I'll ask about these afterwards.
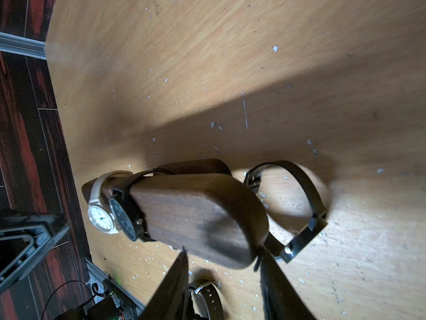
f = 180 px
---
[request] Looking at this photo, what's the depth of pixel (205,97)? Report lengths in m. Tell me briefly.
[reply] Around 0.188 m.
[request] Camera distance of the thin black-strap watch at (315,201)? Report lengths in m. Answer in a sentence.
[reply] The depth is 0.115 m.
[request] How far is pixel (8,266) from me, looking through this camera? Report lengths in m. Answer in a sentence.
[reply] Its depth is about 0.144 m.
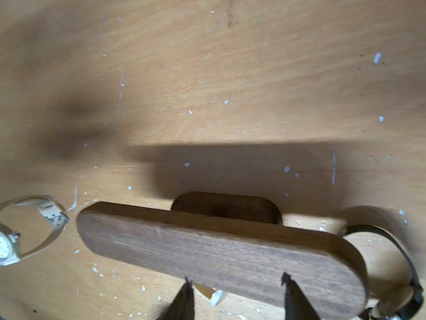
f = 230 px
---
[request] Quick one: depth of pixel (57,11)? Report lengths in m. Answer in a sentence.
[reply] It's 0.381 m away.
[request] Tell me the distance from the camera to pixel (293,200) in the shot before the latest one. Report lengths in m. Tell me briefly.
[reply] 0.144 m from the camera.
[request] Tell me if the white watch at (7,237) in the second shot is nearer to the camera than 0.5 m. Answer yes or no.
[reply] Yes
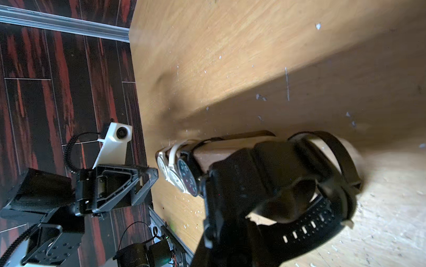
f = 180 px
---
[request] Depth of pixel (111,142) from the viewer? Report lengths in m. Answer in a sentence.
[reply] That's 0.313 m.
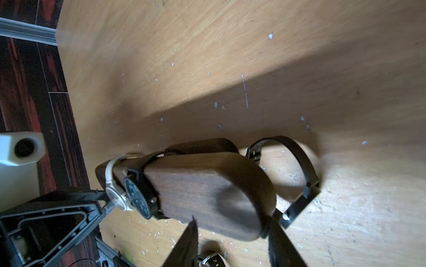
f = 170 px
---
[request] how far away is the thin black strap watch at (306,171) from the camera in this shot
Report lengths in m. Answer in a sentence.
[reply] The depth is 0.117 m.
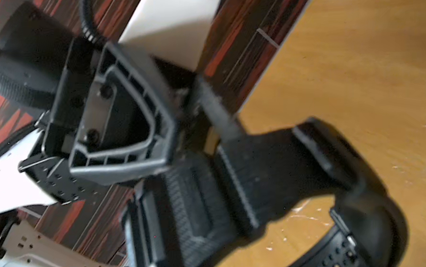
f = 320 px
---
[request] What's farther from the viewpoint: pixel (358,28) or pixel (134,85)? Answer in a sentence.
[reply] Pixel (358,28) is further.
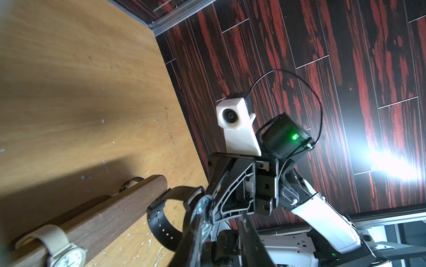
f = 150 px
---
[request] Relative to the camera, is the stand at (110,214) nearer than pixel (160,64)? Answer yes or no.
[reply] Yes
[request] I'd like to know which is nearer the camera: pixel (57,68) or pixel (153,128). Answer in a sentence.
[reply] Pixel (57,68) is closest.
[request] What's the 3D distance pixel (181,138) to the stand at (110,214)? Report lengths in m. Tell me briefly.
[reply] Close to 0.395 m.
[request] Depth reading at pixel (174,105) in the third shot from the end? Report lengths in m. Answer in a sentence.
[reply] It's roughly 0.249 m from the lens.
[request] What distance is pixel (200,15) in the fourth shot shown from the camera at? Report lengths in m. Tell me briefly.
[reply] Around 0.192 m.
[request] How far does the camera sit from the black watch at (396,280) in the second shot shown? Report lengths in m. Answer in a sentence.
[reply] Its depth is about 0.169 m.
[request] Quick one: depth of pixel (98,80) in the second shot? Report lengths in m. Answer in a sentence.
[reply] The camera is 0.341 m from pixel (98,80) in the second shot.
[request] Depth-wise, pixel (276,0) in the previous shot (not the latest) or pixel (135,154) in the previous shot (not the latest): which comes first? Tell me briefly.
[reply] Looks like pixel (135,154) in the previous shot (not the latest).
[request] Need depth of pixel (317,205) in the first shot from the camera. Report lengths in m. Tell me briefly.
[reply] Roughly 0.115 m from the viewpoint.
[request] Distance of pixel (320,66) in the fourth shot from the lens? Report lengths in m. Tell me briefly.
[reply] Somewhere near 0.120 m.
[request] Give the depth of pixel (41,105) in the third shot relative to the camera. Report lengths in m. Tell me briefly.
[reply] 0.671 m, roughly.
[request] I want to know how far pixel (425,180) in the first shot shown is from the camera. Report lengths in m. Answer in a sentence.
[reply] The camera is 0.094 m from pixel (425,180) in the first shot shown.
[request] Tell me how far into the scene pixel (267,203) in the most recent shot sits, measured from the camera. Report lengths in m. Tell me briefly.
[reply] 0.193 m from the camera.
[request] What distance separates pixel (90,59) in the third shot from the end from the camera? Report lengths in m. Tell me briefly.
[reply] 0.445 m, roughly.
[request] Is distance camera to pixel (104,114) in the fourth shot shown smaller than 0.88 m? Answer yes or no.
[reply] Yes
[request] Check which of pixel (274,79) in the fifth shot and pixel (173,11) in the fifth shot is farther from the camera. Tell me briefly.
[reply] Pixel (274,79) in the fifth shot.
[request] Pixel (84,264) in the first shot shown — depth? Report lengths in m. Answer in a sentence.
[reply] It's roughly 0.704 m from the lens.
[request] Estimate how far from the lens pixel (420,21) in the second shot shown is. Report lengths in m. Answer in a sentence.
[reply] Pixel (420,21) in the second shot shown sits about 0.155 m away.
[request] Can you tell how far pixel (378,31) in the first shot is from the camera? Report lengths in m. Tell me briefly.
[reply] 0.097 m, roughly.
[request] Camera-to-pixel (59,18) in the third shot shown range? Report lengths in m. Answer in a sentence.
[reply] That's 0.675 m.
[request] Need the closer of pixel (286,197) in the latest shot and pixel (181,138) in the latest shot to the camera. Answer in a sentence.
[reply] Pixel (286,197) in the latest shot is nearer.
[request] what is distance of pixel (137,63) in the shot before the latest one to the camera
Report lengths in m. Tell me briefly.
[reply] 0.139 m or so.
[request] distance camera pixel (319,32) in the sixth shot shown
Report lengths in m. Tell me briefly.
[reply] About 0.535 m.
